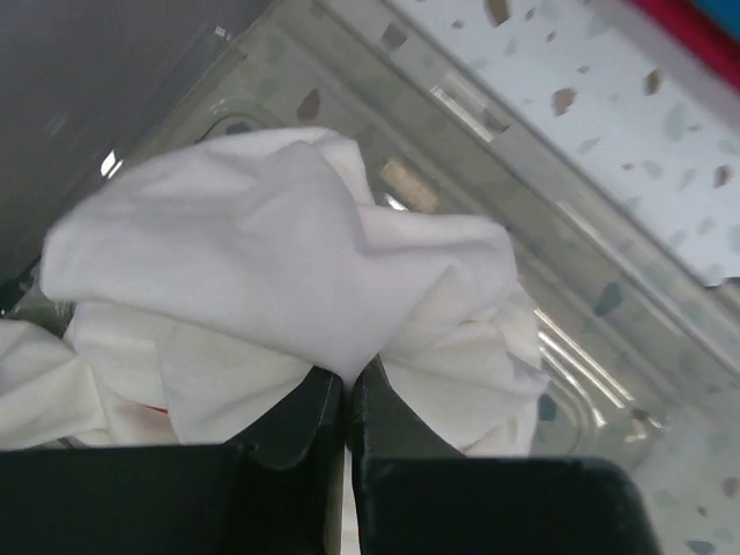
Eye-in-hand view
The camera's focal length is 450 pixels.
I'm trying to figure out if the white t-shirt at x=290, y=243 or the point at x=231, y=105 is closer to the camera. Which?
The white t-shirt at x=290, y=243
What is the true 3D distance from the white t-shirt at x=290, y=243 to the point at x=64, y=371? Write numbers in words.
Nineteen centimetres
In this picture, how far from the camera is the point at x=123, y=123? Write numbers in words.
Twenty-five centimetres
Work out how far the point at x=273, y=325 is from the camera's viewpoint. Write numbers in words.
Thirteen centimetres
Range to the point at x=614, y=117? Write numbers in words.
Twenty-five centimetres
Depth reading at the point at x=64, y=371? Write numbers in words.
Twenty-four centimetres
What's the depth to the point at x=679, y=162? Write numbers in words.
Twenty-five centimetres
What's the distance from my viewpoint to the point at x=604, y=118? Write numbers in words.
Twenty-six centimetres
